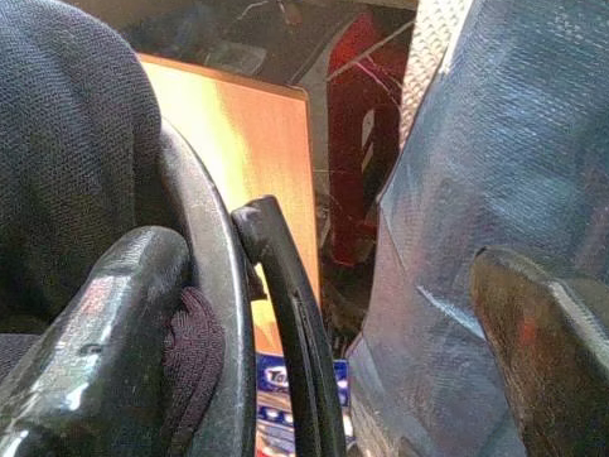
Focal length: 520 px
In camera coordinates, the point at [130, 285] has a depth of 7 centimeters.
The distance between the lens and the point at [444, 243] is 34 centimeters.
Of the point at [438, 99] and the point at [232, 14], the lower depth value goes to the point at [438, 99].
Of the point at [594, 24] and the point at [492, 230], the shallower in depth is the point at [594, 24].
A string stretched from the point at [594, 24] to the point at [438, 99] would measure 12 centimeters.
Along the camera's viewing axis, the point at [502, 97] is 26 centimeters out.
